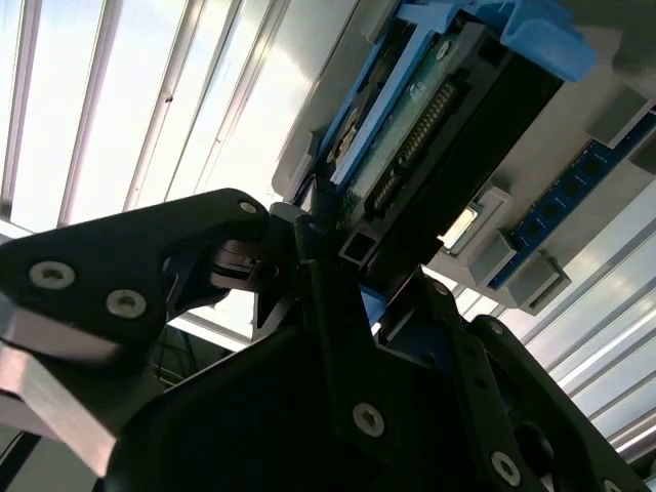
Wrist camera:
The camera is separated from the disk seen at (431, 114) by 10 centimeters.
The camera is separated from the spot at (144, 359) by 7 centimeters.
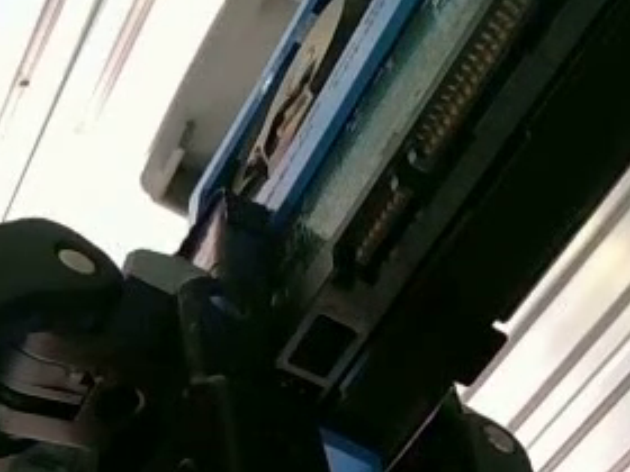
The camera is separated from the spot at (579, 100) by 11 centimeters.
The camera is separated from the spot at (239, 282) by 13 centimeters.
